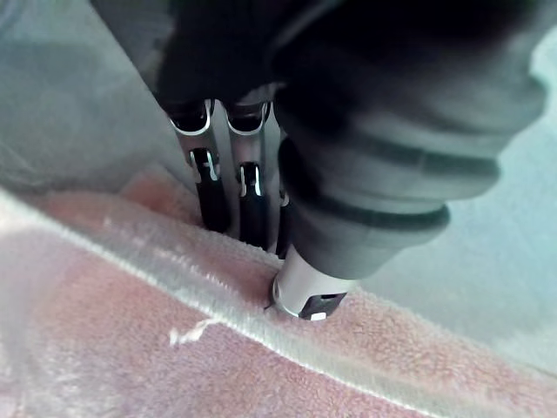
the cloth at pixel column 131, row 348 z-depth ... 10.1 centimetres
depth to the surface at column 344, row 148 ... 6.9 centimetres
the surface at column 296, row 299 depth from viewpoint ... 8.9 centimetres
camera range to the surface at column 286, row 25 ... 6.3 centimetres
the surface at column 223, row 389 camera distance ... 9.8 centimetres
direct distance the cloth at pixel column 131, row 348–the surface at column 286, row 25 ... 11.8 centimetres
